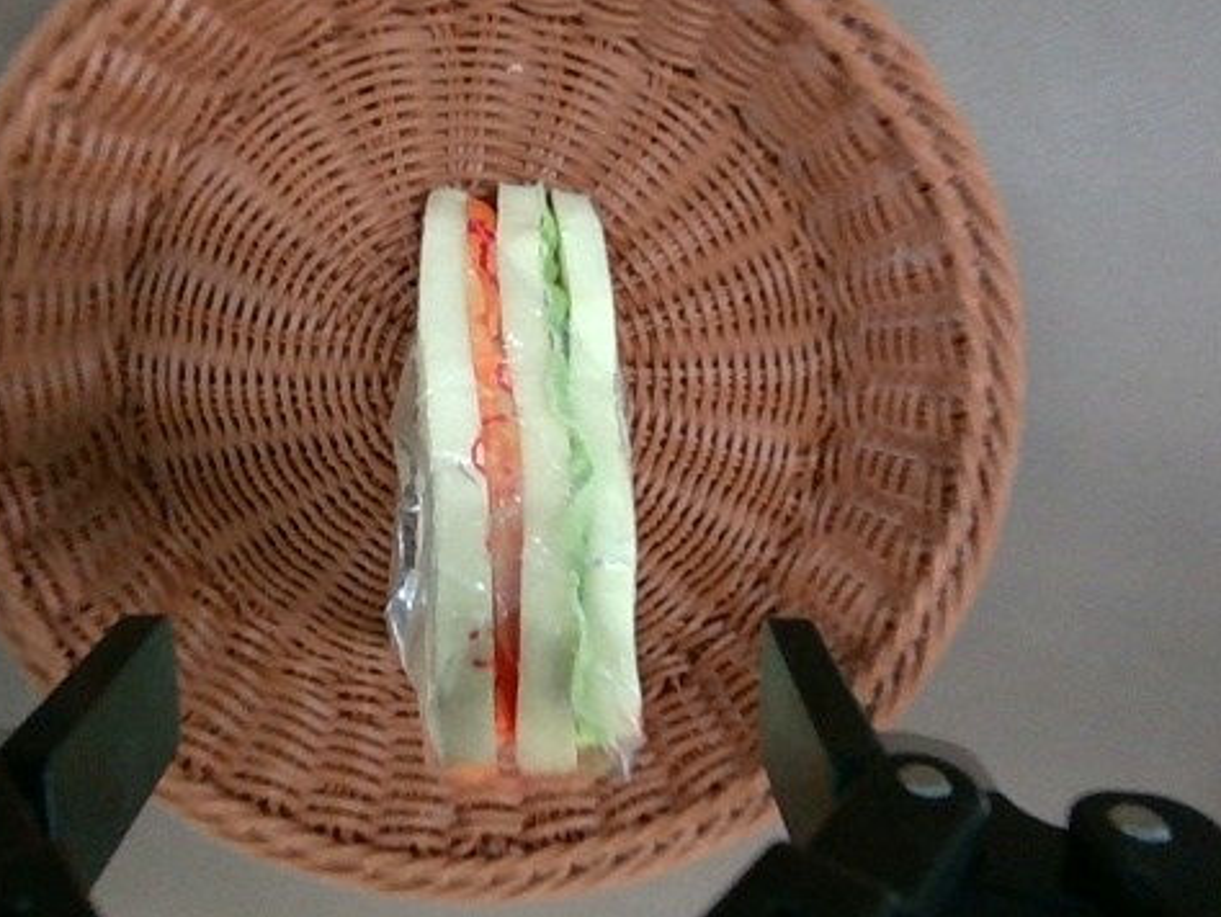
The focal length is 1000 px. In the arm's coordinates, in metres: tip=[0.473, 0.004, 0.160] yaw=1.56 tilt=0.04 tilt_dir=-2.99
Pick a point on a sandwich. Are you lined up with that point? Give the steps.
Sandwich: at (516, 511)
Spot straight below the gripper: (497, 509)
Error right in the image: about 0.004 m
Error up in the image: about -0.001 m
Image right, in the arm's axes = (cos(yaw), sin(yaw)) = (cos(1.56), sin(1.56)) = (0.011, 1.000)
Image up, in the arm's axes = (-sin(yaw), cos(yaw)) = (-1.000, 0.011)
Move = error right * image right + error up * image up = 0.004 * (0.011, 1.000) + (-0.001) * (-1.000, 0.011) = (0.001, 0.004) m
Target = tip + move = (0.473, 0.004) + (0.001, 0.004) = (0.474, 0.008) m
Length of the move = sqrt(0.001^2 + 0.004^2) = 0.004 m
Lined up (within 0.02 m)? 0.004 < 0.02, so yes
